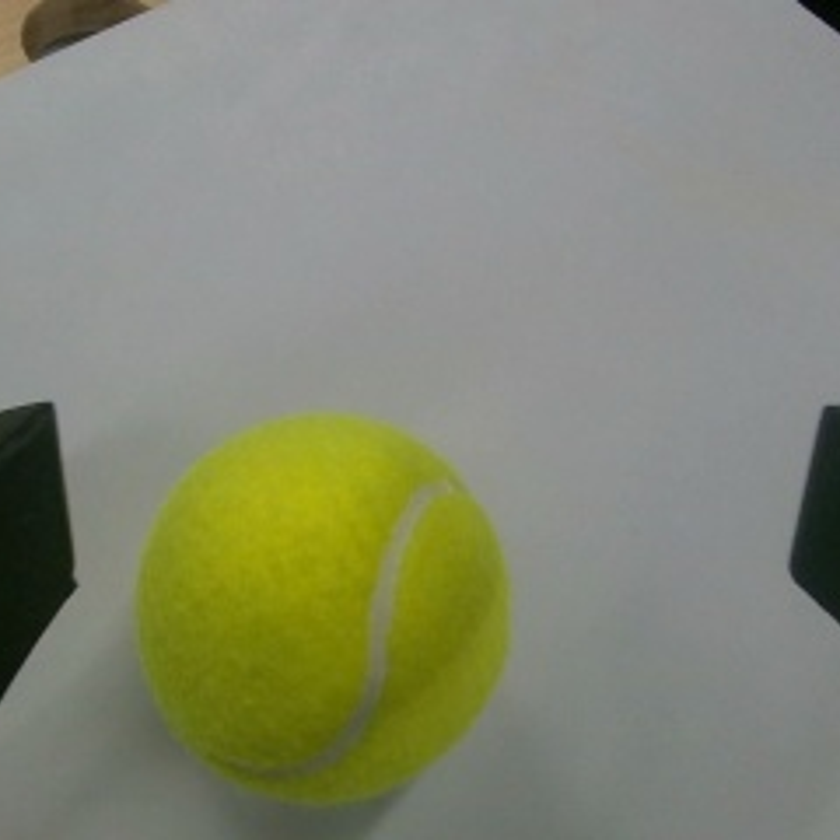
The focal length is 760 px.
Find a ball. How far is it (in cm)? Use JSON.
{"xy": [320, 610], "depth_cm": 10.6}
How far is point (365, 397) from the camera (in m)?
0.196
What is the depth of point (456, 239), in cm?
22.5
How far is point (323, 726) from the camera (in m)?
0.107
